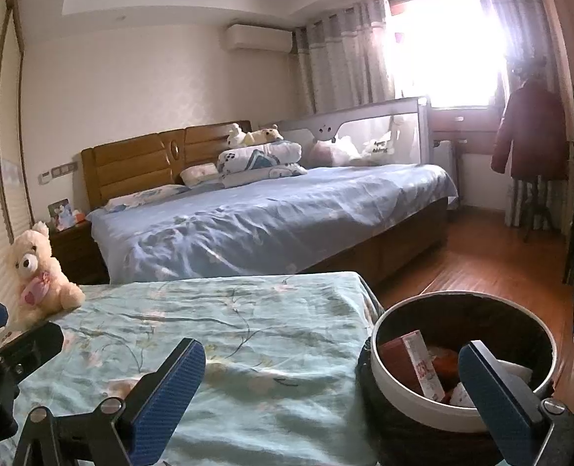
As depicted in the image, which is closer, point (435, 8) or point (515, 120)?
point (515, 120)

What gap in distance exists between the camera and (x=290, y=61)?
11.262ft

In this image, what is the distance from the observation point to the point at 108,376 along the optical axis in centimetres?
33.1

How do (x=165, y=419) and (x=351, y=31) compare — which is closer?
(x=165, y=419)

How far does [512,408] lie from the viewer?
0.183 ft

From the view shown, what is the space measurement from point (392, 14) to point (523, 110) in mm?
1791

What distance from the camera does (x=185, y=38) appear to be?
8.553 feet

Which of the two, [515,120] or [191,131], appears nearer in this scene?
[515,120]

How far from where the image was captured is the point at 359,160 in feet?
7.230

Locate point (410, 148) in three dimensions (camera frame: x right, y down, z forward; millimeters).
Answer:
(816, -585, 1882)

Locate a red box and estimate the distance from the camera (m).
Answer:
(415, 364), 0.258 m

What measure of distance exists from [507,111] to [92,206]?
3210 mm

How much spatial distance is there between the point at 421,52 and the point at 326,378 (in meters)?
3.035

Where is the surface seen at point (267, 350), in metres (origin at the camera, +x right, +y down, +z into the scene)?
(-0.026, 0.143, 0.353)

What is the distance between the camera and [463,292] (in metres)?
0.334

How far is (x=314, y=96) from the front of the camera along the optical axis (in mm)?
3324

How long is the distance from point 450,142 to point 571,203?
3.676 ft

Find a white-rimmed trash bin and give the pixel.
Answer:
(422, 413)

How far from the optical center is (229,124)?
9.933 feet
